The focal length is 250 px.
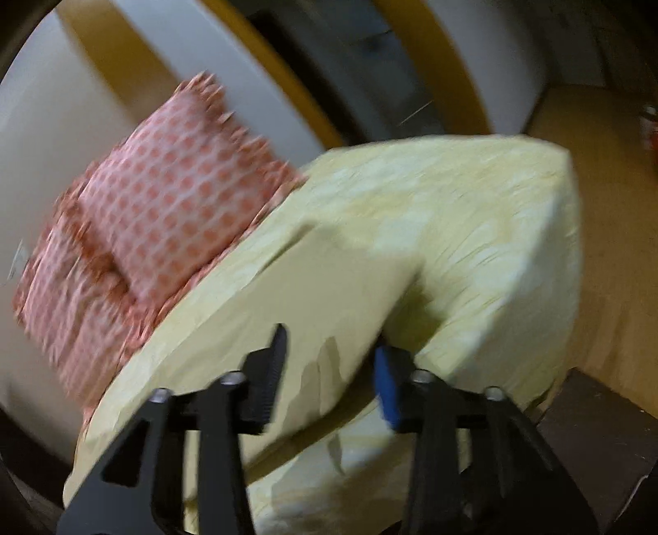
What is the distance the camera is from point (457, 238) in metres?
0.140

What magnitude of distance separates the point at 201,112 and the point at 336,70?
0.791 meters

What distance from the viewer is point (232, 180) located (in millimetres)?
414

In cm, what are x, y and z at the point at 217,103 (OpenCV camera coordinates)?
(-27.3, -41.0, 47.8)

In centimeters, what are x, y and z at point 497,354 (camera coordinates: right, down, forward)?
(7.9, 3.9, 9.4)

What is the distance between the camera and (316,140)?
665 millimetres

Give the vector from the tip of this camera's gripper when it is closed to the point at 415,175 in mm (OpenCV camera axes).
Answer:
(82, -127, 90)

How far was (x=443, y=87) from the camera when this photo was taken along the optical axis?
38.62 inches

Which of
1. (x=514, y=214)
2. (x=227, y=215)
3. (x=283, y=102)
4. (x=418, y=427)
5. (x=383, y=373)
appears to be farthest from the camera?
(x=283, y=102)

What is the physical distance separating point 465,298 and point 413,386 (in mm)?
60

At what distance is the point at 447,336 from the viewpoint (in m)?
0.105

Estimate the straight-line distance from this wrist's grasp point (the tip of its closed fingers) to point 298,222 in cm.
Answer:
19.5

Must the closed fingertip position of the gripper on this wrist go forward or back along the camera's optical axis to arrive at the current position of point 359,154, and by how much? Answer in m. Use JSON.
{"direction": "forward", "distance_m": 0.244}

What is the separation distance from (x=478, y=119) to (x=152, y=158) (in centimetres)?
145.5

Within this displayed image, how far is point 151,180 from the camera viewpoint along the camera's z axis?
37.4cm

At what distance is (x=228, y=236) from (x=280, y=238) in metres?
0.185

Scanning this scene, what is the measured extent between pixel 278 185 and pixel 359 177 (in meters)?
0.235

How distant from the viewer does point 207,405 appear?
0.202ft

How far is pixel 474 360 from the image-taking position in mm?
94

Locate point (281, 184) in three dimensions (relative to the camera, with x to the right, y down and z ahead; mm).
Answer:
(-93, -169, 477)

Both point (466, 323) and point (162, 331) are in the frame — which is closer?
point (466, 323)

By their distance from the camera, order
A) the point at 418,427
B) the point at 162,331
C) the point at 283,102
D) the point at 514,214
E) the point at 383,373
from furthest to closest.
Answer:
1. the point at 283,102
2. the point at 162,331
3. the point at 514,214
4. the point at 383,373
5. the point at 418,427

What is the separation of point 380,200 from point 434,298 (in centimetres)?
12.4

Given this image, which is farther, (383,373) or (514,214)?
(514,214)

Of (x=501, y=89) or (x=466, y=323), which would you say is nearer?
(x=466, y=323)

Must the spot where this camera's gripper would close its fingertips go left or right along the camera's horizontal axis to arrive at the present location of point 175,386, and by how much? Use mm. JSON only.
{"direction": "left", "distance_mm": 141}

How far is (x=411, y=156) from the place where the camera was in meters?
0.256
